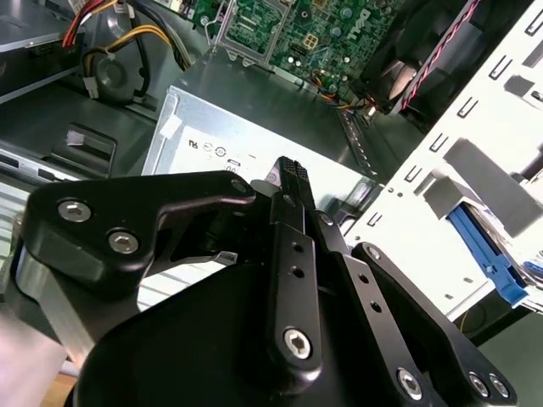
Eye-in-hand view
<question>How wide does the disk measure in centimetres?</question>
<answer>2.2 cm</answer>
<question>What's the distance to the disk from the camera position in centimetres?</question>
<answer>30.6 cm</answer>
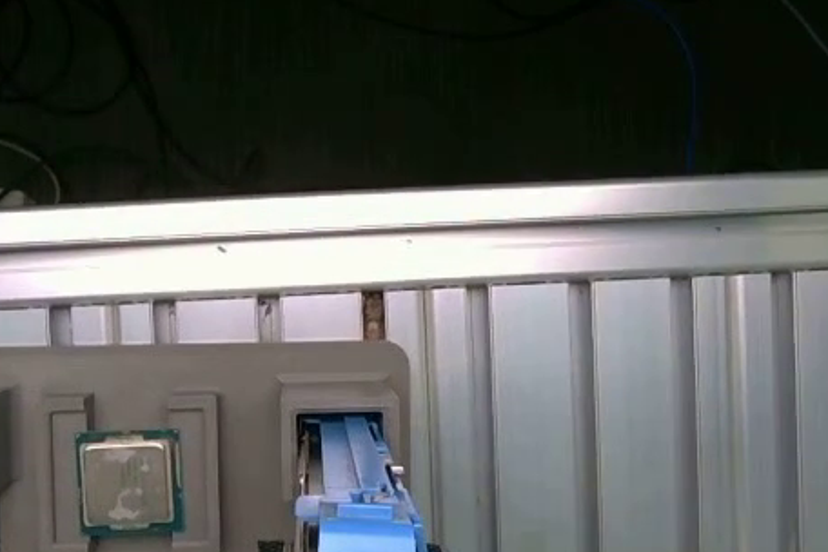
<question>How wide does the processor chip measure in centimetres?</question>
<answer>3.7 cm</answer>
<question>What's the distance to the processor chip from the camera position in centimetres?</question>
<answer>25.6 cm</answer>
